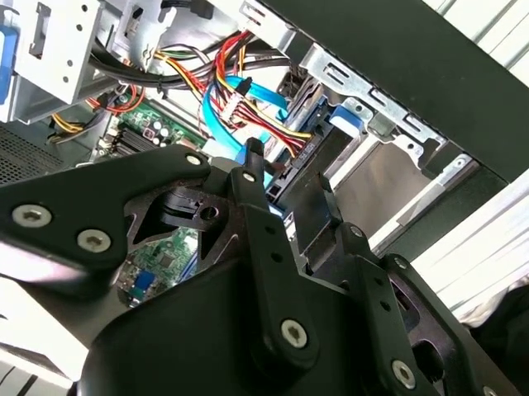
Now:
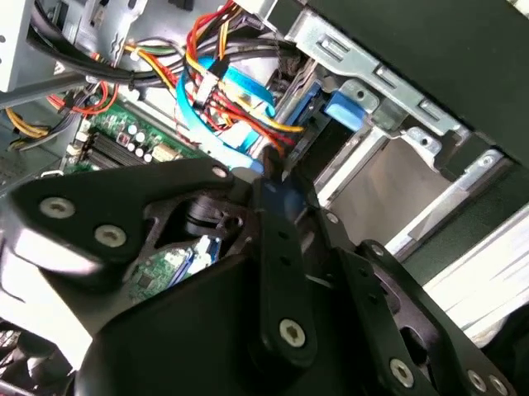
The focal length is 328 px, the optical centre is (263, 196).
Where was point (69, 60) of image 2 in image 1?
[110, 70]
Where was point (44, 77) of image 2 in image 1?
[86, 82]
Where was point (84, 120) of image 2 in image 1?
[114, 116]
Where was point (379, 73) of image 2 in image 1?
[373, 93]
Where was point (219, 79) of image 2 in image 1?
[244, 96]
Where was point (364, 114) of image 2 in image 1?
[361, 123]
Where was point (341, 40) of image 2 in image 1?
[343, 68]
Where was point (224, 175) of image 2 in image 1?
moved
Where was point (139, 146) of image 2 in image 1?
[163, 140]
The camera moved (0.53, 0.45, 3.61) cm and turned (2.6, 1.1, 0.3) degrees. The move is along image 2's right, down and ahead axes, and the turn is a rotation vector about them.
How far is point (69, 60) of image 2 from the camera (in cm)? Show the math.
Same point in image 1: (110, 70)
Lens distortion: small
Without the rotation = (110, 70) rotated by (-2.6, -1.1, -0.3) degrees = (104, 87)
Parallax in x = 104 - 69 = 35 px
Pixels from centre = 104 - 263 = -159 px
Depth = (focal length * move right - pixels from centre * move ahead) / parallax = (328 * 0.53 - (-159) * 3.61) / 35 = (173.84 - (-573.99)) / 35 = 747.83 / 35 = 21.4 cm
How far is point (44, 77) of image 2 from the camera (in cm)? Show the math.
Same point in image 1: (86, 82)
Lens distortion: small
Without the rotation = (86, 82) rotated by (-2.6, -1.1, -0.3) degrees = (80, 98)
Parallax in x = 80 - 44 = 36 px
Pixels from centre = 80 - 263 = -183 px
Depth = (focal length * move right - pixels from centre * move ahead) / parallax = (328 * 0.53 - (-183) * 3.61) / 36 = (173.84 - (-660.63)) / 36 = 834.47 / 36 = 23.2 cm
